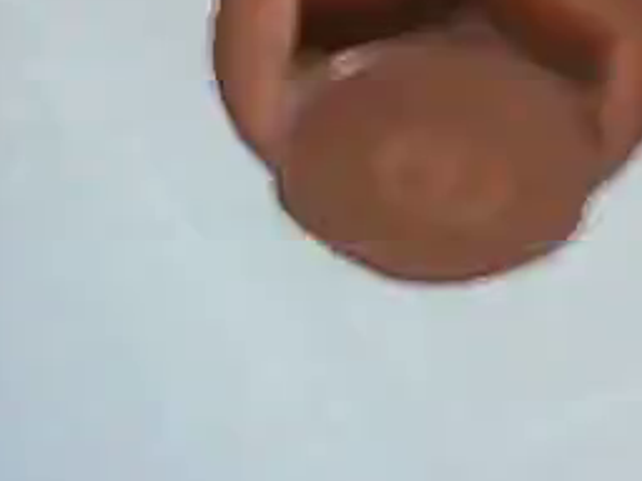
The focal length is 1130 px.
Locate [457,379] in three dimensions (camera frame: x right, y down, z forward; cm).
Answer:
(2.5, 2.6, 21.4)

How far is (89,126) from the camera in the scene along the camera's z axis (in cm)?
22.4

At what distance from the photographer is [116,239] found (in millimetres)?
219

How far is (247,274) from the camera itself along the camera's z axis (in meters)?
0.217

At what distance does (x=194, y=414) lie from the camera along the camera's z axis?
8.30 inches

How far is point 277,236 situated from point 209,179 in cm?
1.8

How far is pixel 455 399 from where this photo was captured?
213 mm

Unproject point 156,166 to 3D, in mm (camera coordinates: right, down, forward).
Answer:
(-32, -15, 222)

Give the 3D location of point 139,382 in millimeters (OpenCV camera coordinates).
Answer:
(-34, 26, 212)

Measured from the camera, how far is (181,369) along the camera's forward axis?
21.3cm

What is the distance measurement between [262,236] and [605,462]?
7.6cm

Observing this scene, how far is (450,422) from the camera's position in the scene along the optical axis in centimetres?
21.2

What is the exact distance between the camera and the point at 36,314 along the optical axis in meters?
0.215

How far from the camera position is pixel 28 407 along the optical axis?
211 millimetres
